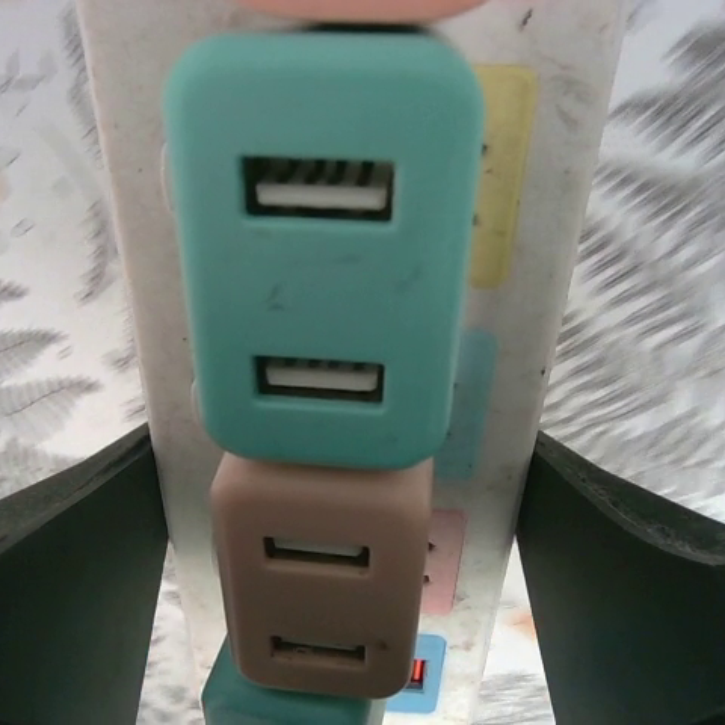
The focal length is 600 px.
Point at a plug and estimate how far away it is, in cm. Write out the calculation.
Position in the image: (322, 547)
Opposite edges: (221, 573), (422, 580)
Size in pixels = √((422 − 221)² + (580 − 573)²) = 201 px
True size ≈ 3.1 cm
Depth = focal length × true size / size in pixels = 600 × 3.1 / 201 = 9.3 cm
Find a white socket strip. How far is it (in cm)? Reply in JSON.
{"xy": [564, 38], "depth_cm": 7.9}
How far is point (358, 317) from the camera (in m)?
0.073
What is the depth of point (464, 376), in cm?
10.5
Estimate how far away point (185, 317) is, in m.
0.103
